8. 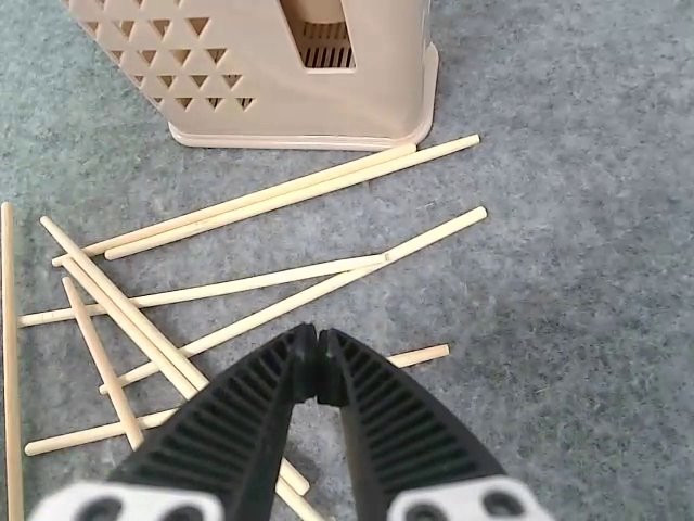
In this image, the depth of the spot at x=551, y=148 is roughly 23.2cm.
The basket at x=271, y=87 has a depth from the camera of 21.2cm.
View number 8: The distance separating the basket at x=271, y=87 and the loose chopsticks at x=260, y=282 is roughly 8.8cm.
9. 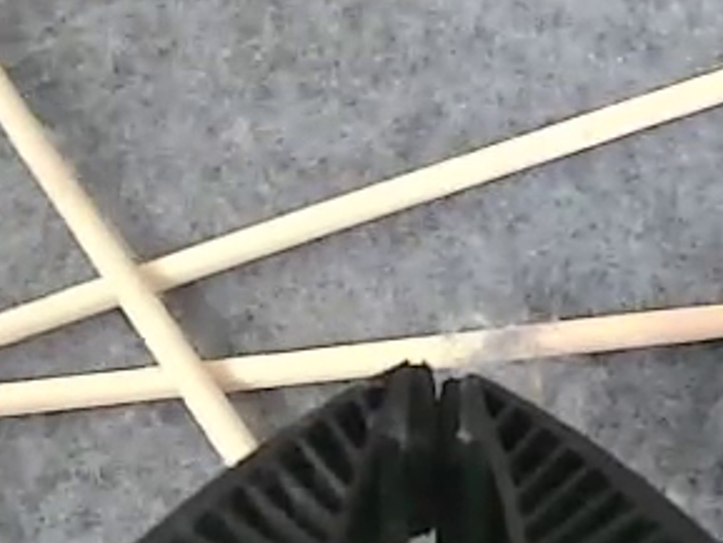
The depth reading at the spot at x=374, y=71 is 20.8cm.
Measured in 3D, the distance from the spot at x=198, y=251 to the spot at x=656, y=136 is 8.3cm.
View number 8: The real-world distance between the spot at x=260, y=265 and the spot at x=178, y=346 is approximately 5.3cm.
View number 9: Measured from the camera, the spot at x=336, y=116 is 20.8cm away.
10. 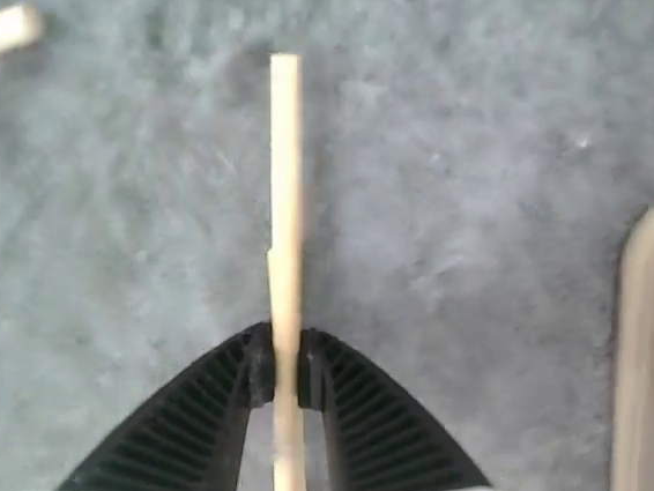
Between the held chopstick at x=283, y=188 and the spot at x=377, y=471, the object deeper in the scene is the held chopstick at x=283, y=188.
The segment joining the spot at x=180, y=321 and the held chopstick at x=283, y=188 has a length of 4.3cm.
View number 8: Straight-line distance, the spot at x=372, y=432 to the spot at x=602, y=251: 16.0cm.
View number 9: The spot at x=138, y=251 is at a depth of 21.1cm.
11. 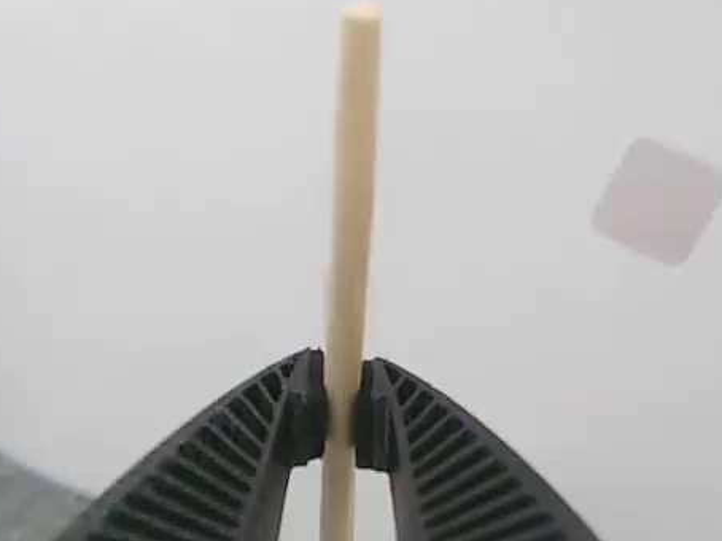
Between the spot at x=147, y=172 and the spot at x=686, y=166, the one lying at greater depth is the spot at x=147, y=172.
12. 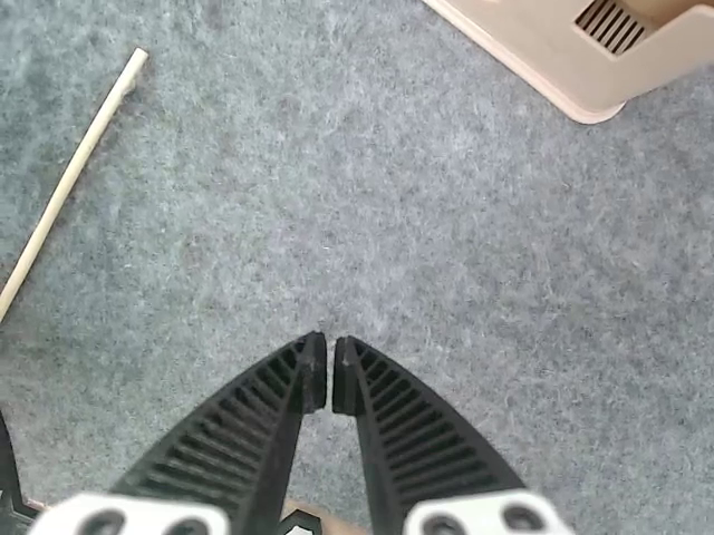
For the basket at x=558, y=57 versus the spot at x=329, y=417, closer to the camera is the basket at x=558, y=57.
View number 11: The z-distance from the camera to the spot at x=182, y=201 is 51.3cm.
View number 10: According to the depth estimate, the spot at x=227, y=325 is 12.5cm from the camera.
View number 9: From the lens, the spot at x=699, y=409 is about 17.6cm away.
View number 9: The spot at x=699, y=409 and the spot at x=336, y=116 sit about 8.3cm from each other.
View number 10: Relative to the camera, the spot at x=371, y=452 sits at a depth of 8.9cm.
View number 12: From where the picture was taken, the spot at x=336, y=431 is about 25.8cm away.
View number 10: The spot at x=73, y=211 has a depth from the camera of 11.3cm.
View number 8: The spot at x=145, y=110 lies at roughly 28.3cm from the camera.
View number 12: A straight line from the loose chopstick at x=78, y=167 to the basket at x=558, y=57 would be 22.9cm long.
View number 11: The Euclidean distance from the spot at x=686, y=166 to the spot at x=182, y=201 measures 33.3cm.
